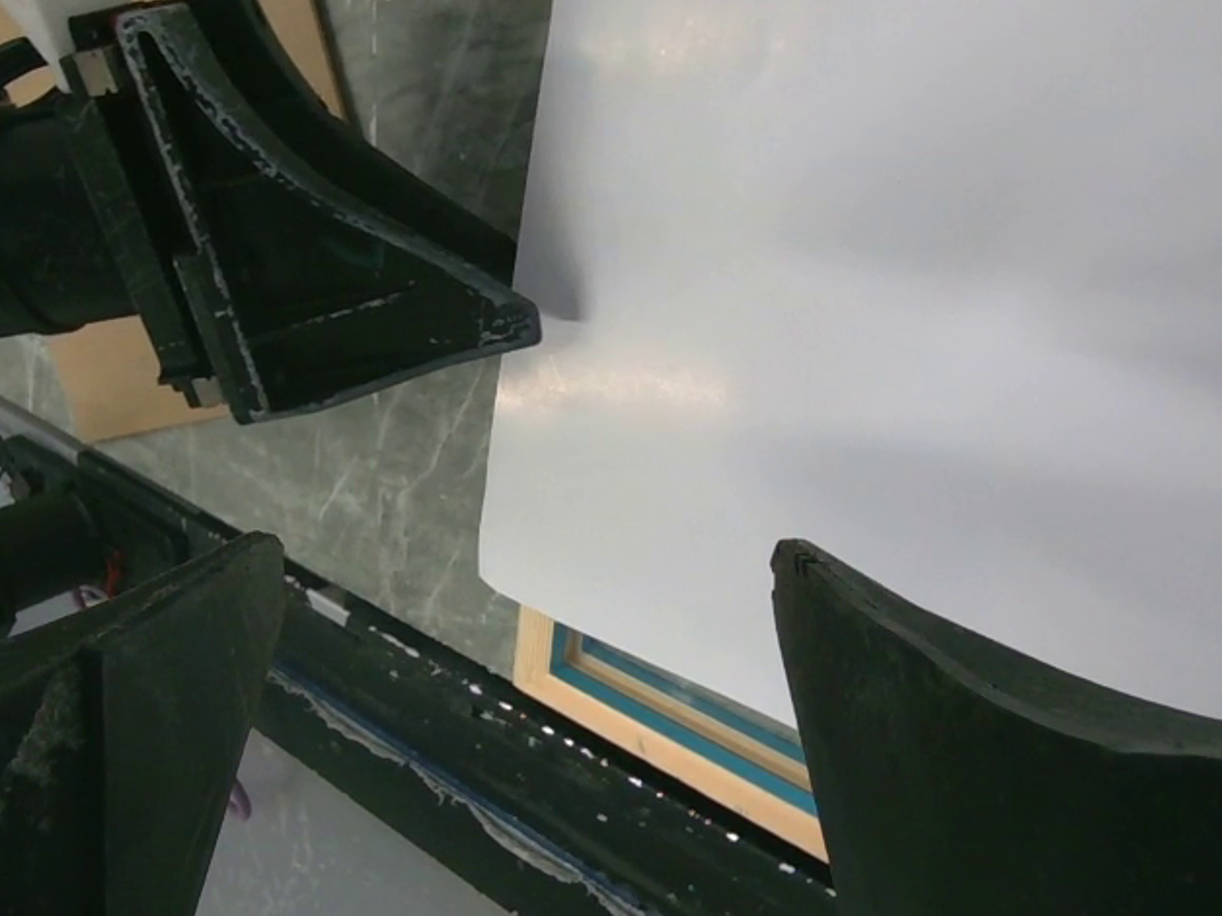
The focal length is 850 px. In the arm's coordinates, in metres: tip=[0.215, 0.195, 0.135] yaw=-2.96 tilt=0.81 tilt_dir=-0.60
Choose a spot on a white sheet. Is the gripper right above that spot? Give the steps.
White sheet: at (946, 234)
Spot straight below the gripper: (799, 394)
Error right in the image ~ 0.034 m
Error up in the image ~ 0.047 m
Image right, in the arm's axes = (cos(yaw), sin(yaw)) = (cos(-2.96), sin(-2.96)) = (-0.984, -0.181)
Image up, in the arm's axes = (-sin(yaw), cos(yaw)) = (0.181, -0.984)
Move = error right * image right + error up * image up = 0.034 * (-0.984, -0.181) + 0.047 * (0.181, -0.984) = (-0.025, -0.052) m
Goal = tip + move = (0.215, 0.195) + (-0.025, -0.052) = (0.190, 0.143) m
Length of the move = sqrt((-0.025)**2 + (-0.052)**2) = 0.058 m
Lined up (within 0.02 m)? 0.058 >= 0.02, so no
